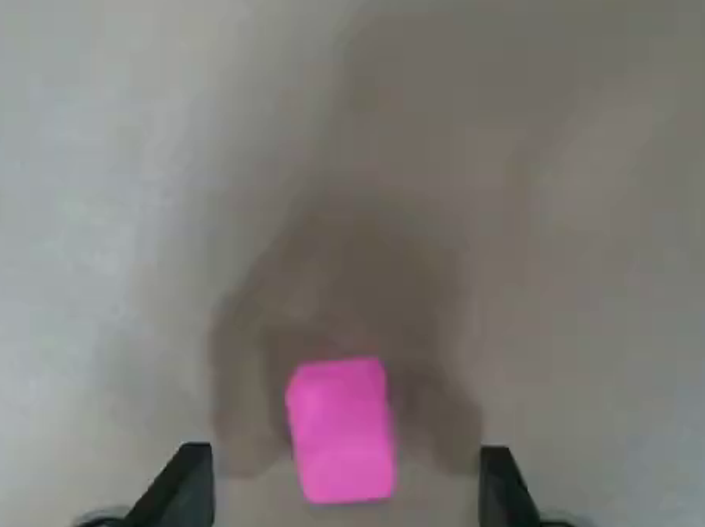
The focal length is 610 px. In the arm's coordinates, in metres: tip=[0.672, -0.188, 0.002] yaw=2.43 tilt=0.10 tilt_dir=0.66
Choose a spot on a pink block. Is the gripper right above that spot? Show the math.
Pink block: pixel (341, 431)
Where the gripper would land: (348, 465)
Error right in the picture ~ 0.000 m
Error up in the picture ~ 0.016 m
Picture right, in the arm's axes = (cos(yaw), sin(yaw)) = (cos(2.43), sin(2.43)) = (-0.757, 0.653)
Picture up, in the arm's axes = (-sin(yaw), cos(yaw)) = (-0.653, -0.757)
Move = error right * picture right + error up * picture up = 0.000 * (-0.757, 0.653) + 0.016 * (-0.653, -0.757) = (-0.010, -0.012) m
New position = tip + move = (0.672, -0.188) + (-0.010, -0.012) = (0.662, -0.200) m
Length of the move = sqrt((-0.010)**2 + (-0.012)**2) = 0.016 m
Lined up (within 0.02 m)? 0.016 < 0.02, so yes
